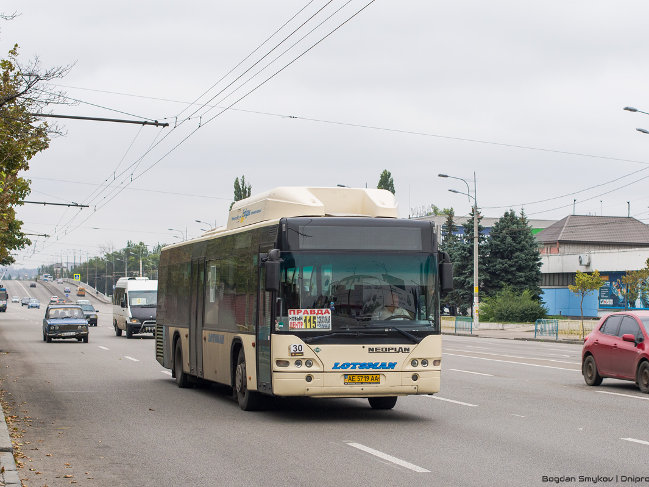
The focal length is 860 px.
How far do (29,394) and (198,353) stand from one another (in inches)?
130

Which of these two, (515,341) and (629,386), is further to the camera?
(515,341)

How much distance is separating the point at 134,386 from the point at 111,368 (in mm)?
5250

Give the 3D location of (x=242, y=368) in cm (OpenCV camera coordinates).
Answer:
(-123, 188, 1299)

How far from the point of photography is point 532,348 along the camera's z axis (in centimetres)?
3367

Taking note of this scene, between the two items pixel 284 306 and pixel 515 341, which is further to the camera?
pixel 515 341

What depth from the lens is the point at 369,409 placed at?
13.5m

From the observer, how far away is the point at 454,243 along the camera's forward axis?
71.6m

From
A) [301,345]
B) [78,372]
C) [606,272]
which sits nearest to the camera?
[301,345]

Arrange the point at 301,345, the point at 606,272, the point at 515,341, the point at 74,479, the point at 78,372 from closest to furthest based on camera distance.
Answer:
the point at 74,479, the point at 301,345, the point at 78,372, the point at 515,341, the point at 606,272

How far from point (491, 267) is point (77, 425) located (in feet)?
187

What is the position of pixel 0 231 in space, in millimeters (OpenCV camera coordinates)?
(-5961, -224, 15891)

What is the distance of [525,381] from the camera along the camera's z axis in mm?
17991

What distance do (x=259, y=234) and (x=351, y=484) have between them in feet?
18.7

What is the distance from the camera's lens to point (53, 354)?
28313 mm

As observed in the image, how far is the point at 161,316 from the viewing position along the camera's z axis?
1920 centimetres

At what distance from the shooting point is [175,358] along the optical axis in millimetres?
17672

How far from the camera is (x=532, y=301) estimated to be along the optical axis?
191 ft

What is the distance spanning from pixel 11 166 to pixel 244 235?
7.06 meters

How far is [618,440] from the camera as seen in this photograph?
10.1 metres

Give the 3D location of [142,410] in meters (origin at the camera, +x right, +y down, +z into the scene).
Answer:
(-2.80, 2.57, 13.29)

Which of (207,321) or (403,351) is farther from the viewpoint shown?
(207,321)

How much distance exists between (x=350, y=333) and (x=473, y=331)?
41555 mm
